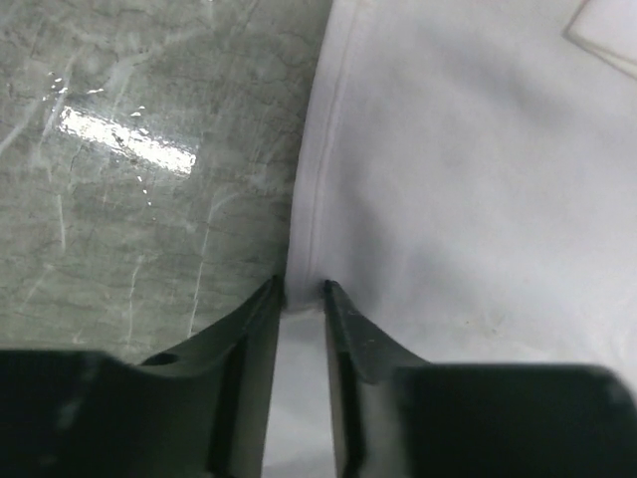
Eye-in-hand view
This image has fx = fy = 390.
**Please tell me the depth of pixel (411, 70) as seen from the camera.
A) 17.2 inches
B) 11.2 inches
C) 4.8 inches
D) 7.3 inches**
C

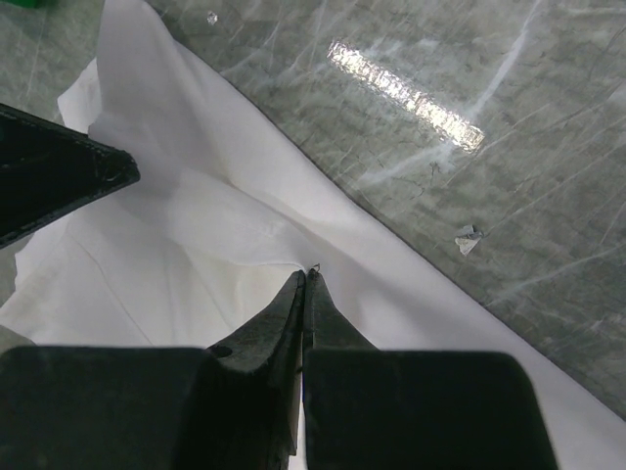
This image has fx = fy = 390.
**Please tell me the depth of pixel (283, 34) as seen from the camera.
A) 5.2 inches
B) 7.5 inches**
B

